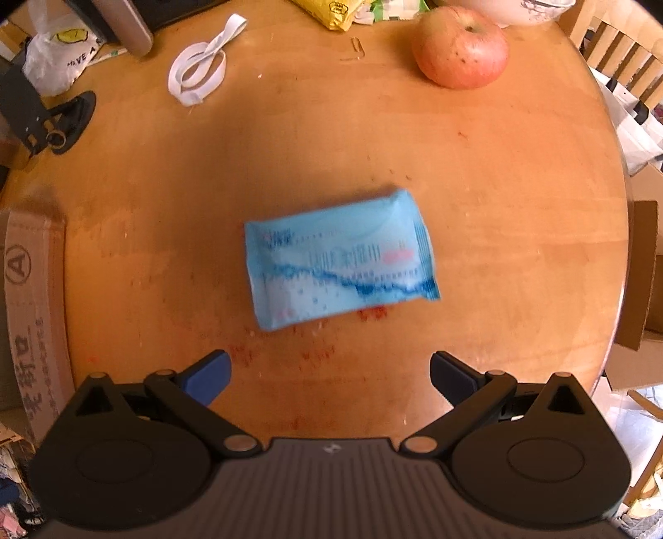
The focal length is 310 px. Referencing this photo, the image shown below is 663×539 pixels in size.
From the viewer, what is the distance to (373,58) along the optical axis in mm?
219

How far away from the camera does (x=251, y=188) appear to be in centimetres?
22.2

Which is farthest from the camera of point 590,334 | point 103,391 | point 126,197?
point 126,197

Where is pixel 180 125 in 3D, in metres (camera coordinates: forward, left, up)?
(0.231, 0.135, 0.138)

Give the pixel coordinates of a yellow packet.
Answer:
[335, 13]

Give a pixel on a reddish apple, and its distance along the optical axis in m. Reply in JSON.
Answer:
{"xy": [460, 49], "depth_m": 0.153}

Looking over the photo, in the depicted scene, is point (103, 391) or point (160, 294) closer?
point (103, 391)

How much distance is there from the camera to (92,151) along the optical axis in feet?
0.792

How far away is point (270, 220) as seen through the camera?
201 millimetres

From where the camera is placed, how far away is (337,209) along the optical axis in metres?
0.196

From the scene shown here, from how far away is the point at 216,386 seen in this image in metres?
0.110

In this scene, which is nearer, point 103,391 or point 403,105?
point 103,391

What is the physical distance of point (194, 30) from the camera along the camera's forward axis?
239 millimetres

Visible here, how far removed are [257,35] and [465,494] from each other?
35.2cm

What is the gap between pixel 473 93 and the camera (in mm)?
211

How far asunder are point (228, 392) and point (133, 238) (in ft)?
0.512

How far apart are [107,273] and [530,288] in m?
0.362

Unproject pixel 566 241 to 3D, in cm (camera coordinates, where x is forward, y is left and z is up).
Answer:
(19.9, -19.8, 3.0)

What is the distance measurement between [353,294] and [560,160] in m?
0.223
